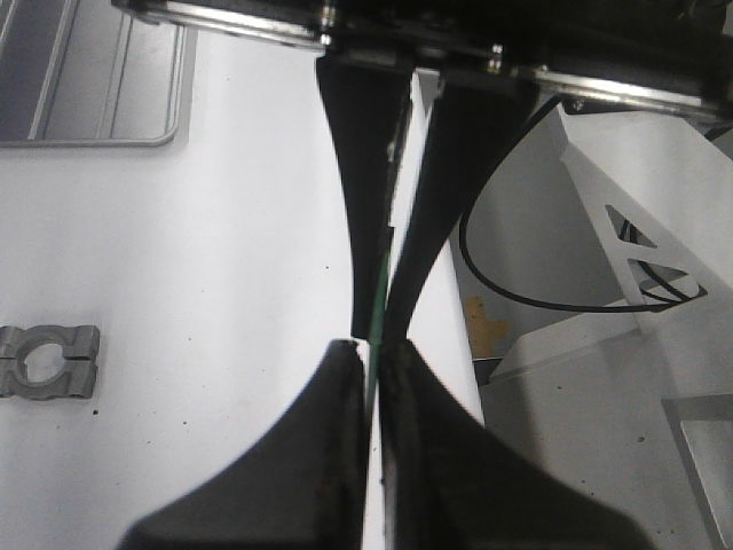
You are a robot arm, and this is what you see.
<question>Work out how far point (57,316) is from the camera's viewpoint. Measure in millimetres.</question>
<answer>About 331 mm from the camera.</answer>
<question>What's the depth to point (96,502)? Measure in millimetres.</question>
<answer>Depth: 286 mm.</answer>
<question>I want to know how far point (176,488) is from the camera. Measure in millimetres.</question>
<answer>Roughly 292 mm from the viewpoint.</answer>
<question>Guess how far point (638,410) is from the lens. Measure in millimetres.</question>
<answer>586 mm or so.</answer>
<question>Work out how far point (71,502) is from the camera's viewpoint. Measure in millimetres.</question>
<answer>About 285 mm.</answer>
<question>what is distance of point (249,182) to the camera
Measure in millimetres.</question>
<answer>Its depth is about 389 mm.</answer>
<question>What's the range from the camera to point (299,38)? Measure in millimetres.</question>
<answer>I'd estimate 125 mm.</answer>
